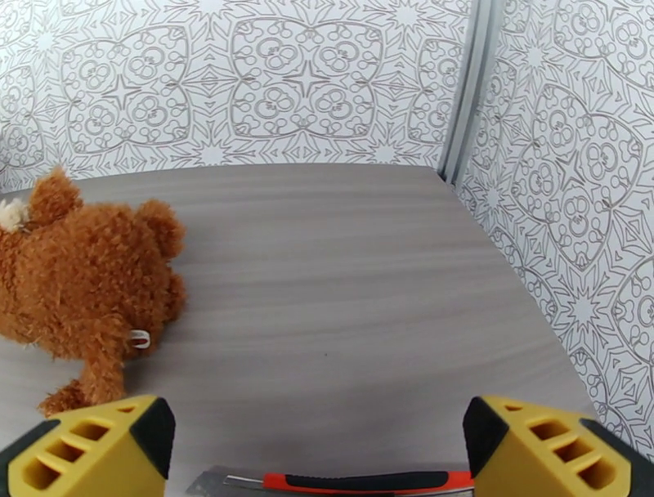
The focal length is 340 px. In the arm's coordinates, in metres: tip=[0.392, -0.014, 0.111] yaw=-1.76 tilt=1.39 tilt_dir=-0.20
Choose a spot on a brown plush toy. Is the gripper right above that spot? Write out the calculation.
Brown plush toy: at (91, 290)
Where the gripper would land: (316, 484)
Gap right in the picture ≈ -0.125 m
Gap up in the picture ≈ 0.066 m
Picture right, in the arm's axes = (cos(yaw), sin(yaw)) = (cos(-1.76), sin(-1.76)) = (-0.188, -0.982)
Picture up, in the arm's axes = (-sin(yaw), cos(yaw)) = (0.982, -0.188)
Move = gap right × picture right + gap up × picture up = -0.125 × (-0.188, -0.982) + 0.066 × (0.982, -0.188) = (0.088, 0.110) m
Goal = tip + move = (0.392, -0.014) + (0.088, 0.110) = (0.480, 0.096) m
Distance to move = √(0.088² + 0.110²) = 0.141 m
Lined up (within 0.02 m)? 0.141 ≥ 0.02, so no
